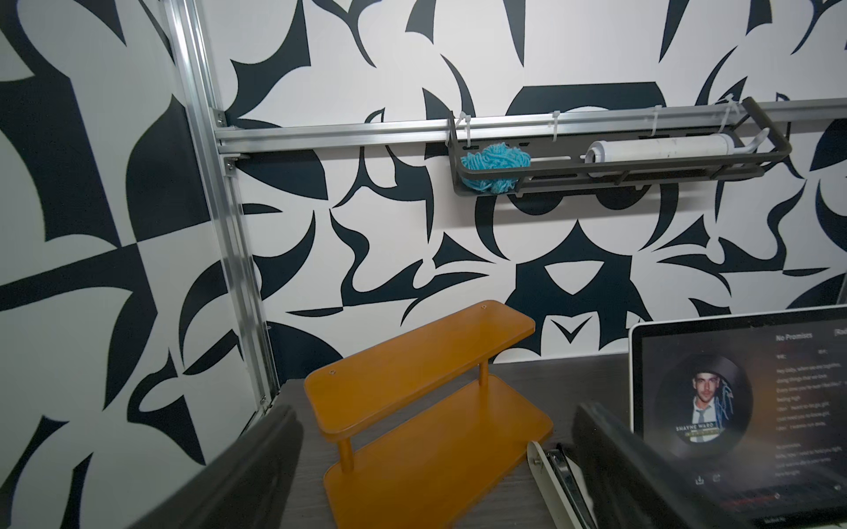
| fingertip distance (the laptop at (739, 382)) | 35.9 centimetres |
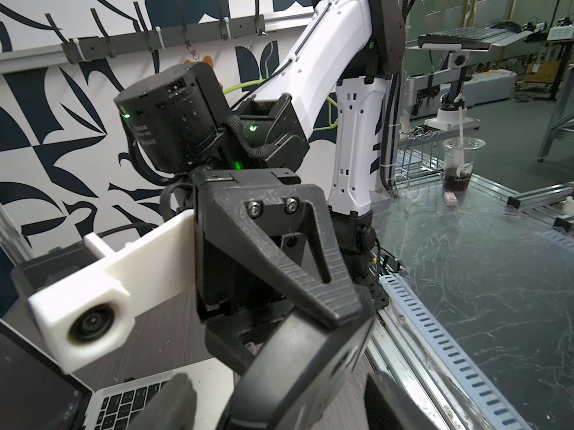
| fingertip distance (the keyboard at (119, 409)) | 41.8 centimetres |
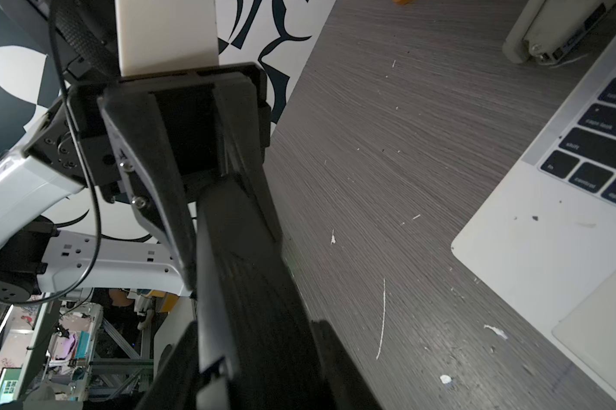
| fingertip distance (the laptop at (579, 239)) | 24.5 centimetres |
